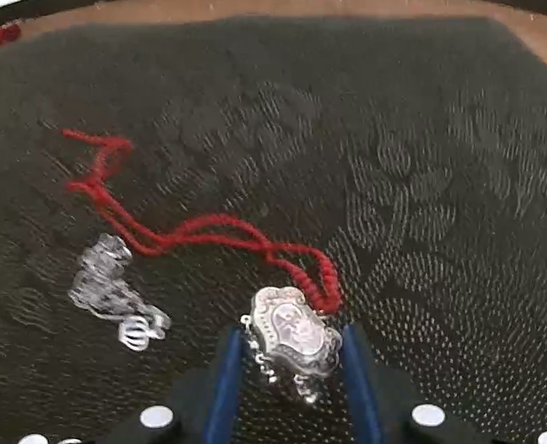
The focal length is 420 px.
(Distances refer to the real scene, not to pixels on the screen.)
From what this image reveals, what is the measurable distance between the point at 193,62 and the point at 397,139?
0.14 metres

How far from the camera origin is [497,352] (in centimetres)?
14.2

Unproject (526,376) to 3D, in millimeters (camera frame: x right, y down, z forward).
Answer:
(100, 61, 135)

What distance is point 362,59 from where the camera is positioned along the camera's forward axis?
256 mm

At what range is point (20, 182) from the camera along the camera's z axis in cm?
20.8

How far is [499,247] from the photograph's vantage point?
0.557 ft

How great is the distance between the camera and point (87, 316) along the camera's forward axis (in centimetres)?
16.1

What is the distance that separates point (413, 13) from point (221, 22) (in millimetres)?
1136

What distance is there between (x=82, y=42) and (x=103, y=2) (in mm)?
1336

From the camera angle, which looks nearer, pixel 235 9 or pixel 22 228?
pixel 22 228

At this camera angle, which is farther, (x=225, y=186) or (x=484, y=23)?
(x=484, y=23)

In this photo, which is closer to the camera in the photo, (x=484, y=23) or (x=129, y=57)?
(x=129, y=57)

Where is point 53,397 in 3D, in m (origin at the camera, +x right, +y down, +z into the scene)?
(-0.090, 0.069, 0.140)

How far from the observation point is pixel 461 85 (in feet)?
0.79

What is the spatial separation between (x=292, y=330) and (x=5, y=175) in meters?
0.20

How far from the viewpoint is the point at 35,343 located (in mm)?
153

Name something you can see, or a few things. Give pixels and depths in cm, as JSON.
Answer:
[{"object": "dark mat", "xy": [495, 200], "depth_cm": 18.5}, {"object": "silver pendant", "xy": [295, 335], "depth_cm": 11.4}]

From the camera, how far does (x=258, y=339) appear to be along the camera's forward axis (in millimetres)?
118
